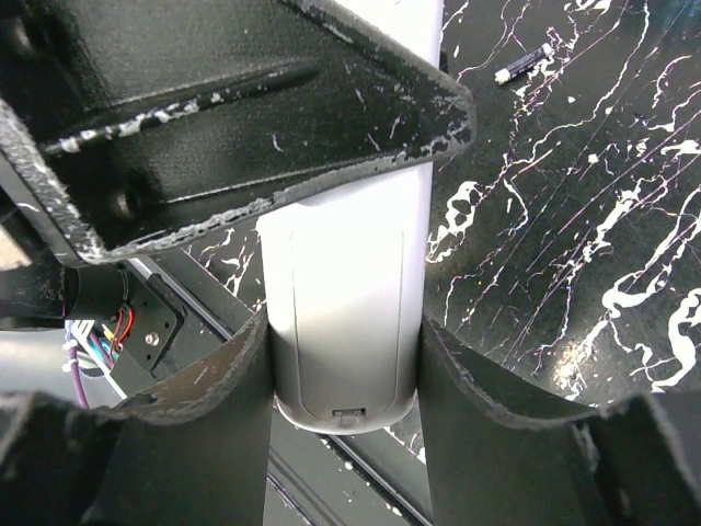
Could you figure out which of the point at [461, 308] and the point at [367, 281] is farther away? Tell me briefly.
The point at [461, 308] is the more distant one.

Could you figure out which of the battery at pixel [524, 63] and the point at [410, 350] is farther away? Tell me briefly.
The battery at pixel [524, 63] is the more distant one.

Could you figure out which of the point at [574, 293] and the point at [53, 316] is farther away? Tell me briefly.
The point at [53, 316] is the more distant one.

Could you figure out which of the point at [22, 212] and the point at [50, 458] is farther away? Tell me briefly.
The point at [22, 212] is the more distant one.

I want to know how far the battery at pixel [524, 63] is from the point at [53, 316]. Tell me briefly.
Roughly 17.3 in in a straight line.

